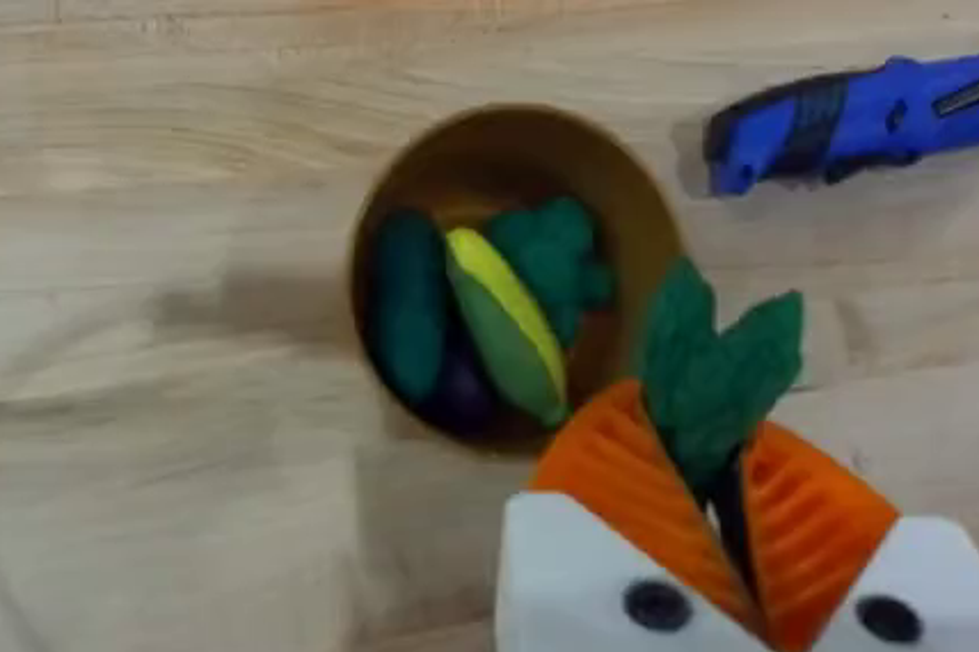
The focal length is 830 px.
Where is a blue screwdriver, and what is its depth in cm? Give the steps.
Pixel: (826, 126)
Edge pixels: (889, 61), (912, 161)
Size in pixels = sqrt((912 - 889)^2 + (161 - 61)^2) = 103 px
Actual size: about 5.6 cm
Distance = focal length * actual size / size in pixels = 830 * 5.6 / 103 = 45.1 cm
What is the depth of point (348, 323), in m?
0.43
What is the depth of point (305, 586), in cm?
42.1
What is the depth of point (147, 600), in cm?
40.6
